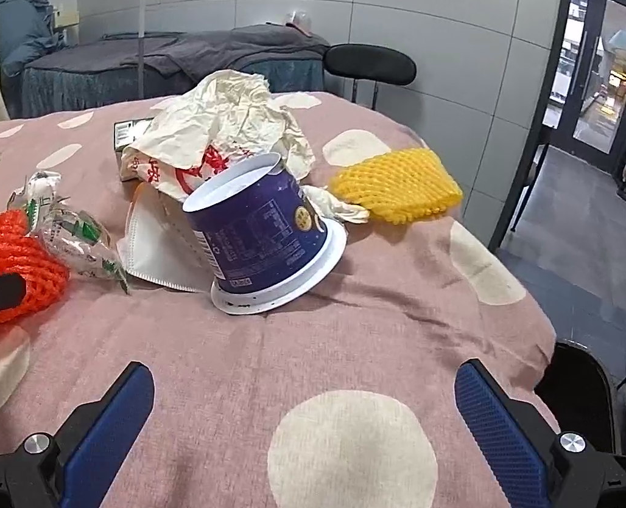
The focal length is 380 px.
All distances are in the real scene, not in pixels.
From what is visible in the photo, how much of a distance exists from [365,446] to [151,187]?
0.695ft

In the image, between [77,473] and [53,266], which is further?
[53,266]

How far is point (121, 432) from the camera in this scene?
84 mm

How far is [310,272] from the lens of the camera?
203 millimetres

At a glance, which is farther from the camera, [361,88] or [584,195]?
[584,195]

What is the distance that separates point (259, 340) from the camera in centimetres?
17.9

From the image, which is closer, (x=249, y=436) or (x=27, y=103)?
(x=249, y=436)

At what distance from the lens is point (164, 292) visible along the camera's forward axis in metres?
0.223

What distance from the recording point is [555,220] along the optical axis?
6.879 ft

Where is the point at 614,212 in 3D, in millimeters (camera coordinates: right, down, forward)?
(2537, -369, 2395)

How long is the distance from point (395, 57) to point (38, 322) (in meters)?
1.278

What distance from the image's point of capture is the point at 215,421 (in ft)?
0.449

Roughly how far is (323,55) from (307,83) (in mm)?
148

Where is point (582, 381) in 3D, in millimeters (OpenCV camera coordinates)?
(379, 175, 404)

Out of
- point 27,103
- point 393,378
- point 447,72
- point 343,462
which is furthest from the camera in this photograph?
point 27,103

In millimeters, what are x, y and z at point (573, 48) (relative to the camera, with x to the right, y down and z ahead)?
(2787, -2210, 2825)

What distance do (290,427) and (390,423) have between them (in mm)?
42

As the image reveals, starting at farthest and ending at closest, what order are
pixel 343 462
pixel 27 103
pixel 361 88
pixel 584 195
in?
pixel 584 195 → pixel 27 103 → pixel 361 88 → pixel 343 462

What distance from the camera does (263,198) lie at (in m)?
0.189

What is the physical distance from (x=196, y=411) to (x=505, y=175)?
52.75 inches

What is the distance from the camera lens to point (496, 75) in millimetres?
1042

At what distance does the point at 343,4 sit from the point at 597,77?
11.565ft

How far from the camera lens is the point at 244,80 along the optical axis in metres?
0.290
